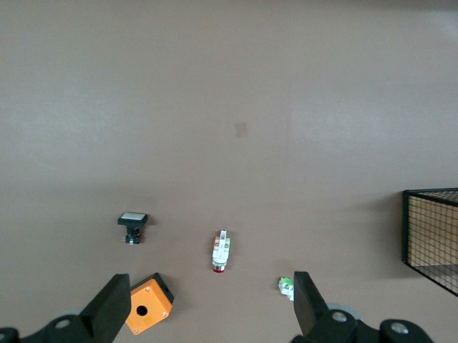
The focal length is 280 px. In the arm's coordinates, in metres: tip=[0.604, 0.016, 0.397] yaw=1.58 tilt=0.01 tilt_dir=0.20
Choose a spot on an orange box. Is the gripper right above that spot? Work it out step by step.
Orange box: at (152, 298)
Going straight down, the gripper lands at: (226, 186)
Offset right in the picture ≈ -0.143 m
Offset up in the picture ≈ -0.202 m
Picture right, in the arm's axes = (cos(yaw), sin(yaw)) = (cos(1.58), sin(1.58)) = (-0.009, 1.000)
Picture up, in the arm's axes = (-sin(yaw), cos(yaw)) = (-1.000, -0.009)
Move = offset right · picture right + offset up · picture up = -0.143 · (-0.009, 1.000) + (-0.202) · (-1.000, -0.009) = (0.203, -0.141) m
Target = tip + move = (0.604, 0.016) + (0.203, -0.141) = (0.807, -0.125) m
Length of the move = √(0.203² + (-0.141)²) = 0.247 m
Lined up (within 0.02 m)? 0.247 ≥ 0.02, so no
